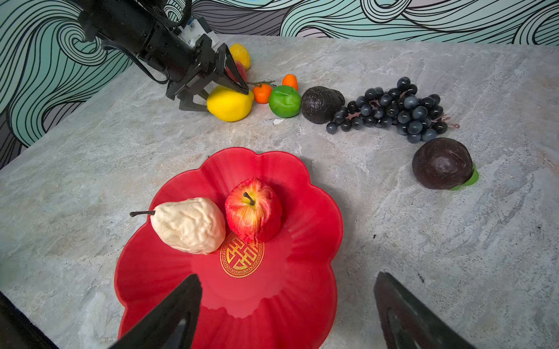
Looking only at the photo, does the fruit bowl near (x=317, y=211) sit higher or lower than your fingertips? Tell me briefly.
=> The fruit bowl near (x=317, y=211) is higher in the photo.
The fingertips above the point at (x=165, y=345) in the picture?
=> Yes.
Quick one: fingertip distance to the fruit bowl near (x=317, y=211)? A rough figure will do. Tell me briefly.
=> Close to 6 in.
